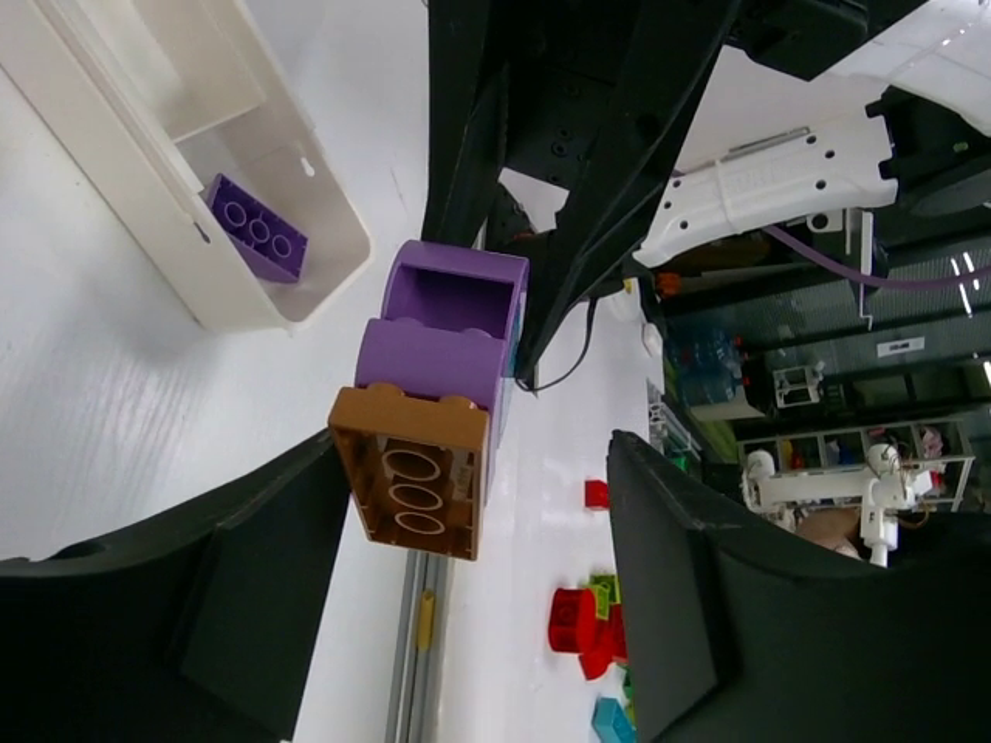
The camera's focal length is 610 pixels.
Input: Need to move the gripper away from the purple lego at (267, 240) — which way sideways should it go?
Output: right
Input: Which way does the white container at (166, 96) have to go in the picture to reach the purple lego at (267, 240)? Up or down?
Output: down
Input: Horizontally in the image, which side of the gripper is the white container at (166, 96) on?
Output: left
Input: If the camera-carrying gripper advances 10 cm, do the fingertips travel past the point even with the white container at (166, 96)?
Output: No.
